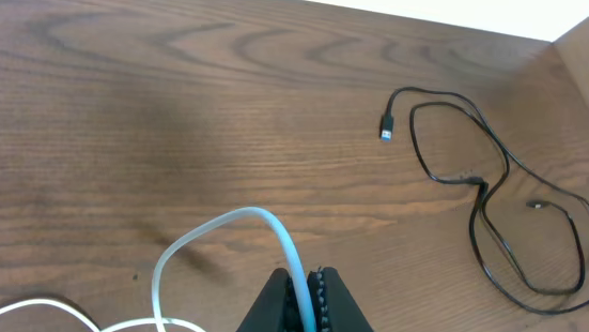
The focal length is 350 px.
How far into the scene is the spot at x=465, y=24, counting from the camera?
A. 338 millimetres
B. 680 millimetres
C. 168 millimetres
B. 680 millimetres
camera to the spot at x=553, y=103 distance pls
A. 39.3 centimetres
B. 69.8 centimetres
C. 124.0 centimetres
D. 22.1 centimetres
B. 69.8 centimetres
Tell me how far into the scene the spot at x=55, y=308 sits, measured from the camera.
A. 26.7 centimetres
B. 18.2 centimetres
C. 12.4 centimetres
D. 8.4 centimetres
A. 26.7 centimetres
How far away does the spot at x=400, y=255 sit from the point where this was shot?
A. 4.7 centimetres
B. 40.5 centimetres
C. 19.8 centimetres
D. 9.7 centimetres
B. 40.5 centimetres
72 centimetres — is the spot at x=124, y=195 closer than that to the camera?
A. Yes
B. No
A. Yes
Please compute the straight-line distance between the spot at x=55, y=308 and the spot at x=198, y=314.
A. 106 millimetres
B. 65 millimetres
A. 106 millimetres
